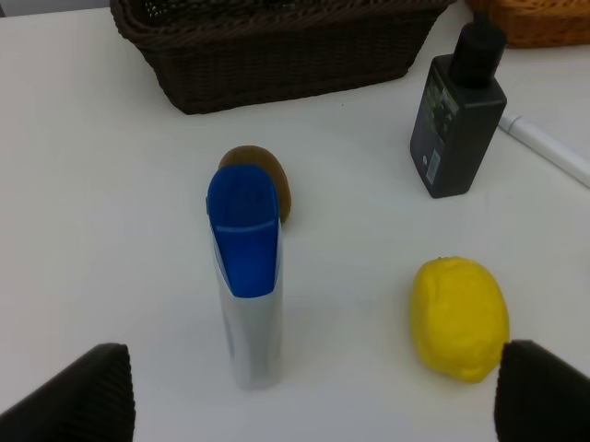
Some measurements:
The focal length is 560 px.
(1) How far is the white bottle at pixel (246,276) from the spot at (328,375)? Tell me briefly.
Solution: Estimated: 155 mm.
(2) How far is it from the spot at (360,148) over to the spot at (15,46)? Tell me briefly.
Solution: Best guess: 374 mm.
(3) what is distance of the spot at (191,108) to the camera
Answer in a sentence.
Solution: It's about 521 mm away.
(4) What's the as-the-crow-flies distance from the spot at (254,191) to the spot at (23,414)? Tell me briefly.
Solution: Estimated: 173 mm.
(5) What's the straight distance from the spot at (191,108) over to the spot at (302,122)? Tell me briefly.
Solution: About 105 mm apart.
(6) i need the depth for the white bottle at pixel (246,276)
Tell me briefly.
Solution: Estimated at 260 mm.
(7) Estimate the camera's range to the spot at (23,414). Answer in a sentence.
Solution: I'd say 89 mm.
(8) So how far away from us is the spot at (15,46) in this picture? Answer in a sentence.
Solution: The spot at (15,46) sits about 582 mm away.
